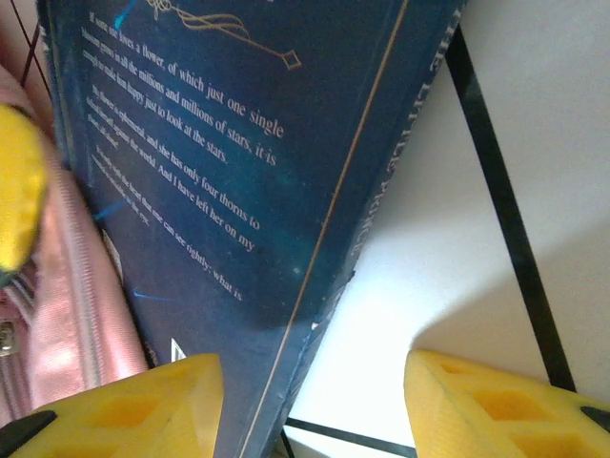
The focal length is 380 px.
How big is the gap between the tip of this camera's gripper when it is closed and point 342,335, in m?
0.02

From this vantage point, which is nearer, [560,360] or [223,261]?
[560,360]

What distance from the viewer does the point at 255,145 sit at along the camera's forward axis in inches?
3.26

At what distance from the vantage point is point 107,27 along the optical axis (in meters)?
0.11

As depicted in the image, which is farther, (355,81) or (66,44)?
(66,44)

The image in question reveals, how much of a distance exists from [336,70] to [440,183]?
0.097ft

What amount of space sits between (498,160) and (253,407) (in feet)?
0.32

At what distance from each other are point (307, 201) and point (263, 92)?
0.02 metres

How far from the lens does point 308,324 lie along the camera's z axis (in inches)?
3.49

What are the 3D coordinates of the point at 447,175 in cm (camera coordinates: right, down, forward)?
(2.8, -1.1, 7.3)

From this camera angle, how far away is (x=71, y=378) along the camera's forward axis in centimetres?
16.1

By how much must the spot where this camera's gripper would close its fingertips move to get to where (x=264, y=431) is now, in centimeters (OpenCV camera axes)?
(-1.5, 2.8, 2.5)

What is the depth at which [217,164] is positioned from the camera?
0.306ft

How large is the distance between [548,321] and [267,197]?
6.0 cm

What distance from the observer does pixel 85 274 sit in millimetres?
161

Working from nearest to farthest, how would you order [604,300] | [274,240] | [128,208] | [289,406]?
[604,300] < [274,240] < [289,406] < [128,208]

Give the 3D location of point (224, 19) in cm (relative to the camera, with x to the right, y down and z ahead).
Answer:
(-1.7, -4.5, 7.9)

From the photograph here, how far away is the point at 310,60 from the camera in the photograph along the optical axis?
0.224 feet

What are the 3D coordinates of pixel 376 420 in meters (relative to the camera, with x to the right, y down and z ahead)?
(0.020, 0.053, 0.106)

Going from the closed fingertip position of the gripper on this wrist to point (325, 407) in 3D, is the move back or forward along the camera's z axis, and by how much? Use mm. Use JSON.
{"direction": "forward", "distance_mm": 27}

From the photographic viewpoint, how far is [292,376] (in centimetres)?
9.9

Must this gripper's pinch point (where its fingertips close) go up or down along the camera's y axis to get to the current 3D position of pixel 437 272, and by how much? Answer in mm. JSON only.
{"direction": "up", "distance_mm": 26}

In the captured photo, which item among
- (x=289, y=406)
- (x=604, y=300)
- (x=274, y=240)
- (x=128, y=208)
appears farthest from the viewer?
(x=128, y=208)

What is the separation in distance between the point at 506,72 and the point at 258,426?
11.5cm

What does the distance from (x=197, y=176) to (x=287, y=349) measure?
0.05 meters

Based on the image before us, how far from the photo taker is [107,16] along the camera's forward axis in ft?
0.37

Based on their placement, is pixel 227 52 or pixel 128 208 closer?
pixel 227 52
